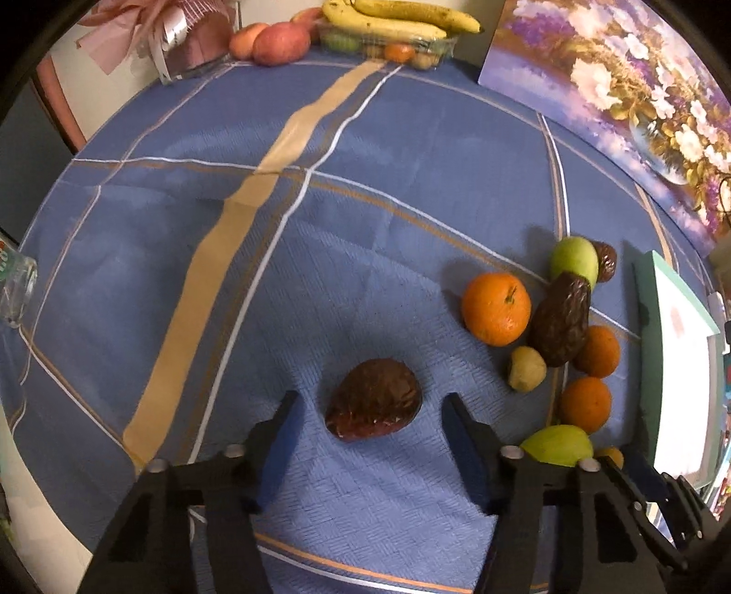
Query: For a two-finger grasp, how wide is the dark brown scaly fruit at (373, 399)? Answer in a sentence.
Result: That'd be about 4.1 centimetres.
Query: How far from the camera would you say the dark brown scaly fruit at (373, 399) is? Answer in a sentence.
Result: That's 11.1 centimetres.
